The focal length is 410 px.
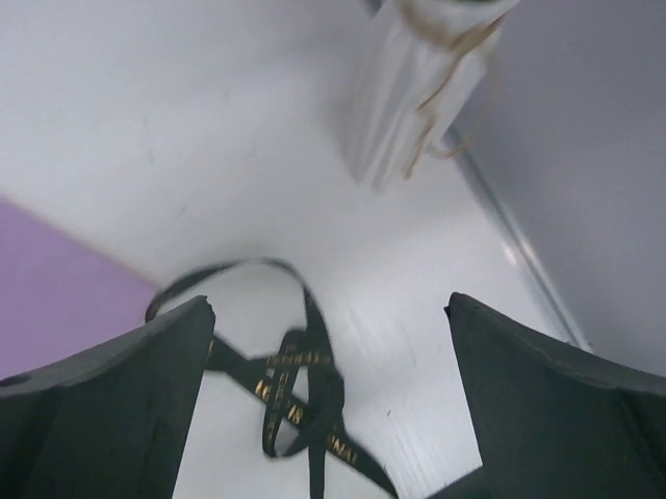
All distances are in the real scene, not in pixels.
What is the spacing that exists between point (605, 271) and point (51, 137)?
573 mm

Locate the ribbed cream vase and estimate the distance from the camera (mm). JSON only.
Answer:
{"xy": [415, 96], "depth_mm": 265}

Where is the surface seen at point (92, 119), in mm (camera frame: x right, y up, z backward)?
(-256, 144, -424)

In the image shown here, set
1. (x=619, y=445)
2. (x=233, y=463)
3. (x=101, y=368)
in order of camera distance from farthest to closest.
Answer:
(x=233, y=463) > (x=101, y=368) > (x=619, y=445)

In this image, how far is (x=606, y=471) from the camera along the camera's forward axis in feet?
0.215

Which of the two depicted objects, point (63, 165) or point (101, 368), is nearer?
point (101, 368)

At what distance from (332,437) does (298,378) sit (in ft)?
0.197

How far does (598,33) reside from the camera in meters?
0.290

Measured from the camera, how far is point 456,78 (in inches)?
9.74

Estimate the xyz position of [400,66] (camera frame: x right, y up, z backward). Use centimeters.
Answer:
(4.1, 11.8, -25.3)

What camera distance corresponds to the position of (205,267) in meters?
0.399

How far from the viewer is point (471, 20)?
0.665ft

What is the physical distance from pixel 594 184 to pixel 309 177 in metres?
0.265

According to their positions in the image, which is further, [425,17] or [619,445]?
[425,17]

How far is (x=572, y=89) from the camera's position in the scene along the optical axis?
33.0cm

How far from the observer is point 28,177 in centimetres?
40.7

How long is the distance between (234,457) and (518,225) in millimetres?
374

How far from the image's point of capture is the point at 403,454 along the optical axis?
37.3 centimetres
